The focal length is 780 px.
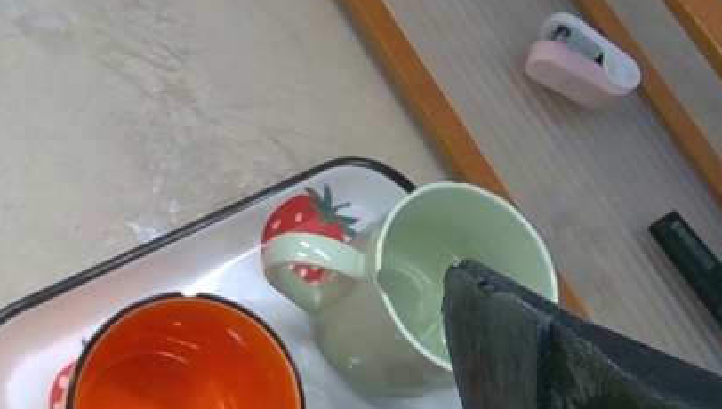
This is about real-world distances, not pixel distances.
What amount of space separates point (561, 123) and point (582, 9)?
0.096 meters

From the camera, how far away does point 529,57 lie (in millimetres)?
504

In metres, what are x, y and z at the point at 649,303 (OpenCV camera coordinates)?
(0.168, 0.059, 0.495)

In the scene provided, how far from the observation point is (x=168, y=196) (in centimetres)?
39.4

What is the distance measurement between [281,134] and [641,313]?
0.238 meters

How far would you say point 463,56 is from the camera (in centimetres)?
50.6

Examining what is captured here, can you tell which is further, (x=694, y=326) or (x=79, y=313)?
(x=694, y=326)

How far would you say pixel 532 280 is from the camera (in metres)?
0.372

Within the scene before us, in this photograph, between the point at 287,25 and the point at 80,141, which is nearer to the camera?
the point at 80,141

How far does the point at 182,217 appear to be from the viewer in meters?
0.393

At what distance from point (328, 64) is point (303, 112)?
3.9 centimetres

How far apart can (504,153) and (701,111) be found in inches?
7.43

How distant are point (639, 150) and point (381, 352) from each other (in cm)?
27.2

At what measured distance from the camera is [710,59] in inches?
14.43

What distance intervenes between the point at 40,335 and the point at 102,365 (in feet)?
0.152

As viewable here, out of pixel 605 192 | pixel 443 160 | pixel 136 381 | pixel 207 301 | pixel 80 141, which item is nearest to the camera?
pixel 207 301

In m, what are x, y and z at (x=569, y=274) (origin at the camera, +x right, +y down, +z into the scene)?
(0.119, 0.041, 0.482)

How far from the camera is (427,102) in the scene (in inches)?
18.19

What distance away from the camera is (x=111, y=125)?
1.294ft

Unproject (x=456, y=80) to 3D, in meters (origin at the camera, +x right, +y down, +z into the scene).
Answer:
(0.056, -0.077, 0.496)

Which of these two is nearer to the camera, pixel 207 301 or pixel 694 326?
pixel 207 301

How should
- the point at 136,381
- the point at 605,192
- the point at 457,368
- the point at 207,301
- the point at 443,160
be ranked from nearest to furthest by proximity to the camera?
the point at 457,368, the point at 207,301, the point at 136,381, the point at 443,160, the point at 605,192

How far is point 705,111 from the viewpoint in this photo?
0.598 m
